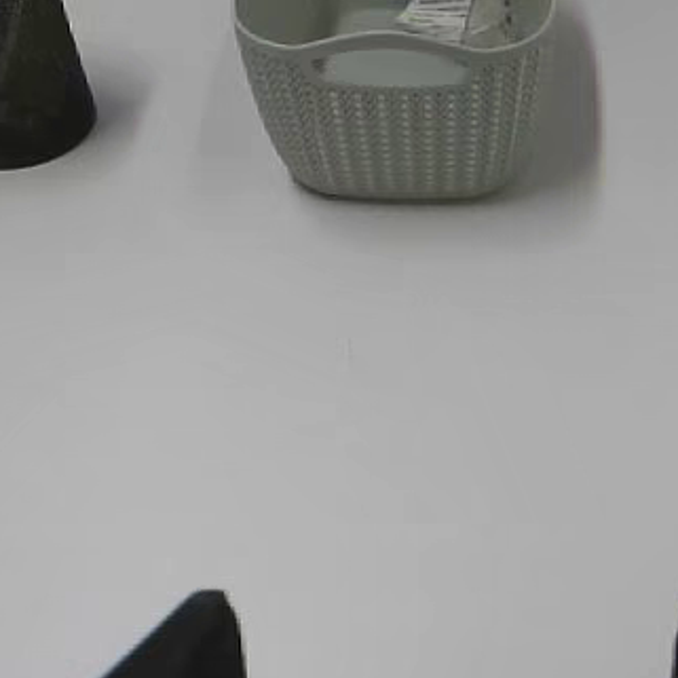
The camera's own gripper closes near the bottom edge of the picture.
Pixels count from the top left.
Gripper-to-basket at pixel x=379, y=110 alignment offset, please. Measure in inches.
1.2 to the left / 0.8 up
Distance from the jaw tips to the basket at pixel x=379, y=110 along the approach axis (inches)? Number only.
15.1
